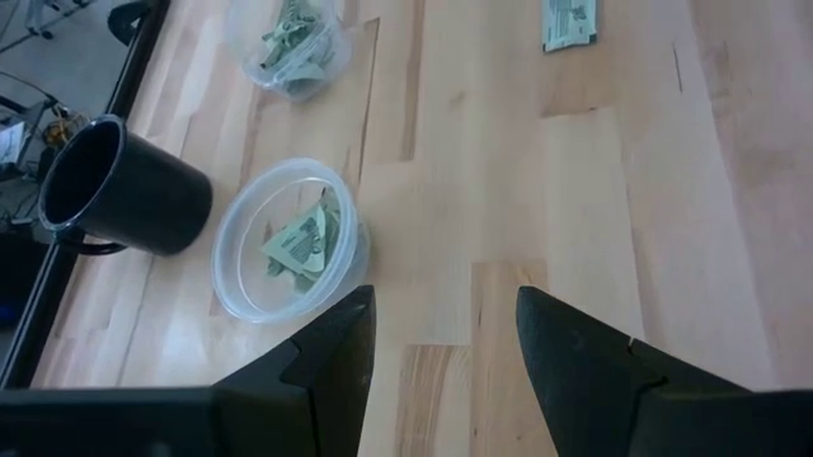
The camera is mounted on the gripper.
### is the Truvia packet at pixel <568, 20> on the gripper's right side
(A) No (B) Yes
B

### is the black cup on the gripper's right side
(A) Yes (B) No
B

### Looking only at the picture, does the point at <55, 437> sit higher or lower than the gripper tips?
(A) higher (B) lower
B

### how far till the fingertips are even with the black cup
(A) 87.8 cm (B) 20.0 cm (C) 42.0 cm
B

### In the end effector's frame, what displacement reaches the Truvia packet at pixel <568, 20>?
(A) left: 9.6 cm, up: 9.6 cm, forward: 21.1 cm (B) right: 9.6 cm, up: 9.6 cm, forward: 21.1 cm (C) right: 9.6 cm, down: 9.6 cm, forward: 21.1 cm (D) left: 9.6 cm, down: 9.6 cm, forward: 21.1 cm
B

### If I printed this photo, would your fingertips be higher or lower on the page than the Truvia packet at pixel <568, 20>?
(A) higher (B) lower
B

